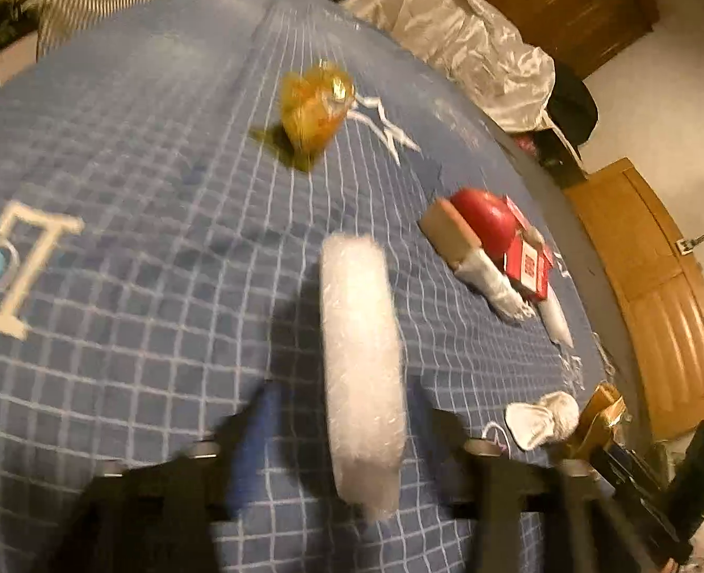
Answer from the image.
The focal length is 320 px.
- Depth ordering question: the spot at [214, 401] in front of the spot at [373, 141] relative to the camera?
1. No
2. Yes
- 2.
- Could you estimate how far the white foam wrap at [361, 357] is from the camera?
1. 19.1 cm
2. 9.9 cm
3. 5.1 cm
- 2.
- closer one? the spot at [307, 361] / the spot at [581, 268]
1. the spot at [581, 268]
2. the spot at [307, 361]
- 2.
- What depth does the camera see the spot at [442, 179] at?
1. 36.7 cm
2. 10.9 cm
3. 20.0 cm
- 1.
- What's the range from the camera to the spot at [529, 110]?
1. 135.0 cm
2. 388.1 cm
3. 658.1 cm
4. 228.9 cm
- 1.
